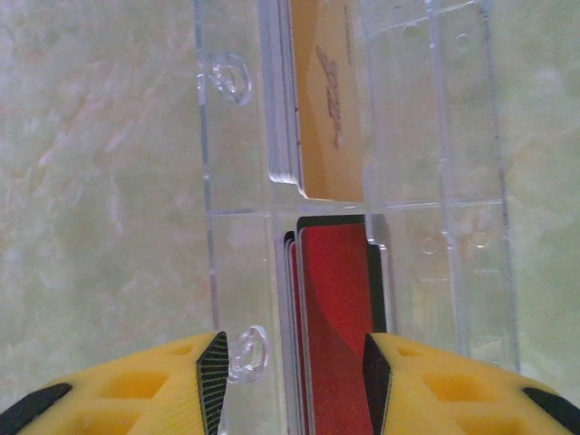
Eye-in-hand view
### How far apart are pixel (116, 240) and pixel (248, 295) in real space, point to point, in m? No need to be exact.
approx 0.11 m

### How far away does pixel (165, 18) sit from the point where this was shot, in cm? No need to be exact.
Roughly 24 cm.

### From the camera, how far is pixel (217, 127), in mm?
Somewhere near 223 mm.

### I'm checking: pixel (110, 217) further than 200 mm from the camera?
Yes.

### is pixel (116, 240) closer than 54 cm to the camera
Yes.

